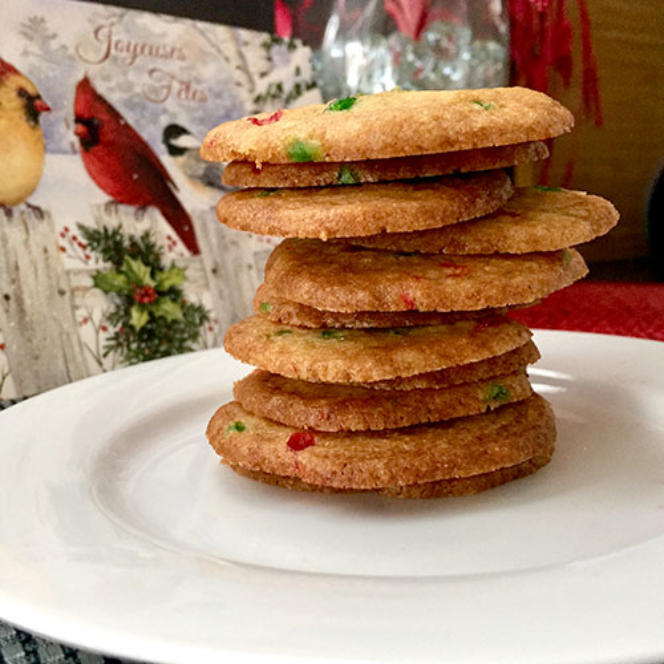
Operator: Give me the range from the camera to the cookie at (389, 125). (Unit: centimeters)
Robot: About 22.3 cm from the camera.
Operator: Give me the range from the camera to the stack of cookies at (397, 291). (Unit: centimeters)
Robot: About 23.1 cm from the camera.
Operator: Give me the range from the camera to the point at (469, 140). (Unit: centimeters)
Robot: About 22.3 cm from the camera.
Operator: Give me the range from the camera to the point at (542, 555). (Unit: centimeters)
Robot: About 22.1 cm from the camera.
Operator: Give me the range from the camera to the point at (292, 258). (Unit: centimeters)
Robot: About 25.0 cm from the camera.
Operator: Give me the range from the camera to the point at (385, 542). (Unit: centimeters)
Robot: About 22.8 cm from the camera.
